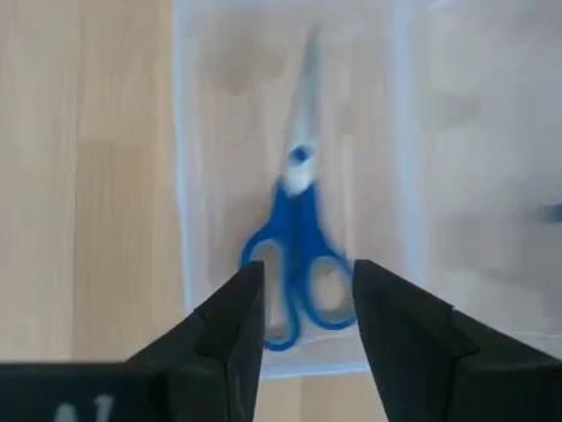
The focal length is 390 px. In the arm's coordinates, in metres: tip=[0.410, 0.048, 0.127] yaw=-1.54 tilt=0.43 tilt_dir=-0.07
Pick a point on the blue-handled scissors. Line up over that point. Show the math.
Blue-handled scissors: at (298, 244)
Spot straight below the gripper: (277, 254)
Gap right in the picture ≈ 0.013 m
Gap up in the picture ≈ 0.007 m
Picture right, in the arm's axes = (cos(yaw), sin(yaw)) = (cos(-1.54), sin(-1.54)) = (0.031, -1.000)
Picture up, in the arm's axes = (-sin(yaw), cos(yaw)) = (1.000, 0.031)
Move = gap right × picture right + gap up × picture up = 0.013 × (0.031, -1.000) + 0.007 × (1.000, 0.031) = (0.007, -0.013) m
Goal = tip + move = (0.410, 0.048) + (0.007, -0.013) = (0.417, 0.035) m
Distance to move = √(0.007² + (-0.013)²) = 0.015 m
Lined up to begin with (within 0.02 m)? 0.015 < 0.02, so yes
